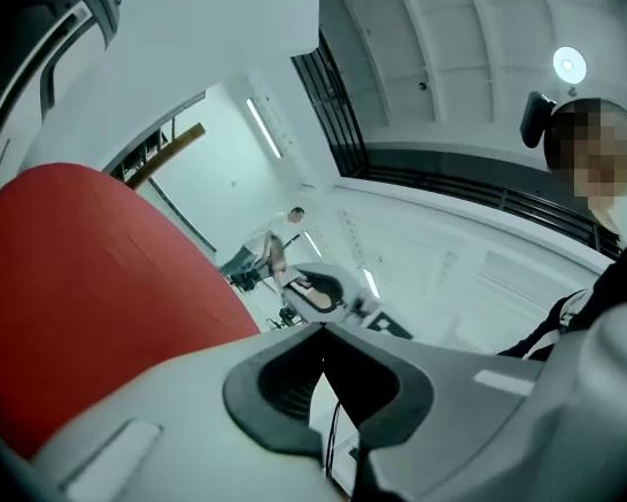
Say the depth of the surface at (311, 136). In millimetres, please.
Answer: 2459 millimetres
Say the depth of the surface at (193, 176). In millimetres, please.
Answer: 2601 millimetres
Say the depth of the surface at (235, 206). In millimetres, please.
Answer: 3319 millimetres
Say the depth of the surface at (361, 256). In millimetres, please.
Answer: 3654 millimetres
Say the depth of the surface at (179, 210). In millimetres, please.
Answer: 2701 millimetres
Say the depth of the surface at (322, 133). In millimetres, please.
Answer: 2502 millimetres
